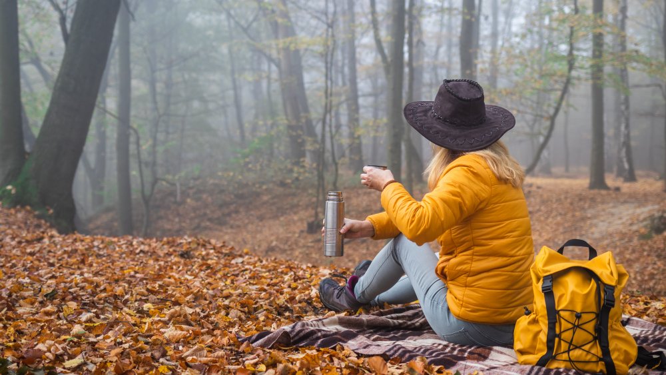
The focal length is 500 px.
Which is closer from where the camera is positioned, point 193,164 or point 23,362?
point 23,362

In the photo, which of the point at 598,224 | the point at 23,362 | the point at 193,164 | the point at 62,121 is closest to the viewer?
the point at 23,362

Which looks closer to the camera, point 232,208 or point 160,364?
point 160,364

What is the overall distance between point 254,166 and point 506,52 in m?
9.39

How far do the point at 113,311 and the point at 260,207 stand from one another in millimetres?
12018

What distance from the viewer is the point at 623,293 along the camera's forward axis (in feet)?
17.2

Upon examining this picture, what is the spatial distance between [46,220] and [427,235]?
7806mm

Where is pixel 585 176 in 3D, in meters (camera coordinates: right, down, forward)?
(13.53, -0.57, 26.67)

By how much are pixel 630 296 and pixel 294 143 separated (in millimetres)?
13878

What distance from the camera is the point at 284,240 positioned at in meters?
13.0

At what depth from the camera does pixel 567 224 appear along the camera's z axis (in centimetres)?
1193

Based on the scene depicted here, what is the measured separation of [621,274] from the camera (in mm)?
2529

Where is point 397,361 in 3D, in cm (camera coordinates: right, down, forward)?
(35, 94, 269)

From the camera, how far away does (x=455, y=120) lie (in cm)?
281

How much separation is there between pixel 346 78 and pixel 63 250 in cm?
2629

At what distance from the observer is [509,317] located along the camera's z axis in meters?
2.84

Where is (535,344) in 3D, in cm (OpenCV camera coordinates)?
(107, 83, 264)

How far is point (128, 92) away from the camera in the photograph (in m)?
16.6

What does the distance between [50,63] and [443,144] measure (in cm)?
1746

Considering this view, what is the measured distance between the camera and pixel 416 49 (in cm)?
2489

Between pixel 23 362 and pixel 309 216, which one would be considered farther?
pixel 309 216

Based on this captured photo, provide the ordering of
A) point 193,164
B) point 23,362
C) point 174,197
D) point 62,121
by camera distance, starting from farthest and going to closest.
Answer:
1. point 193,164
2. point 174,197
3. point 62,121
4. point 23,362

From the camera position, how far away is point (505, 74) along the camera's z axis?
67.8ft
